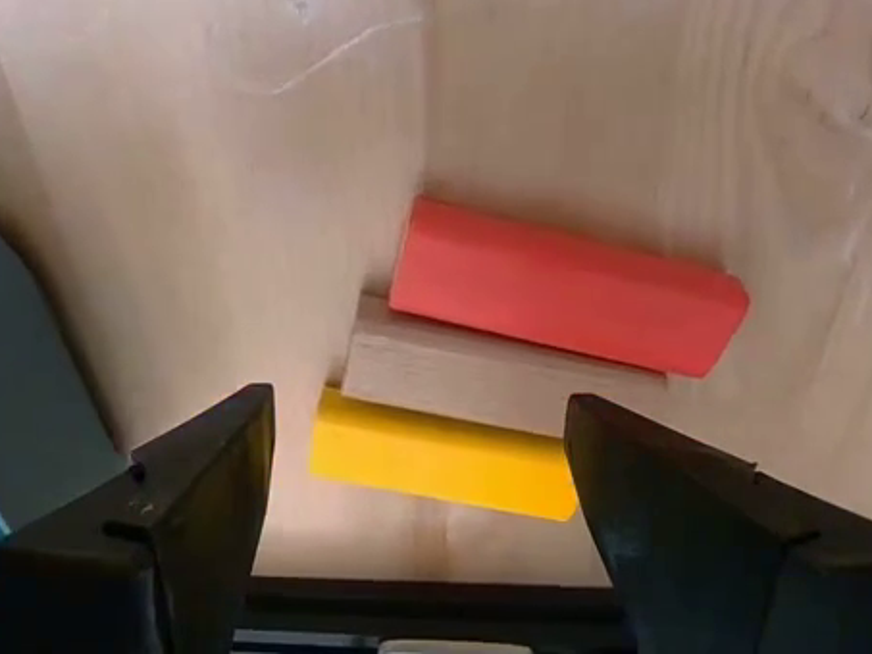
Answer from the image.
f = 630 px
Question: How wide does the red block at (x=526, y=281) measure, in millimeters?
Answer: About 26 mm

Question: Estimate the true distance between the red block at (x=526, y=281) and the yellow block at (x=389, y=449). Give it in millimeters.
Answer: About 60 mm

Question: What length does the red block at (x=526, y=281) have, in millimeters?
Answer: About 76 mm

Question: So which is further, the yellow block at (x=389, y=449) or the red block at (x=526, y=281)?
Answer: The yellow block

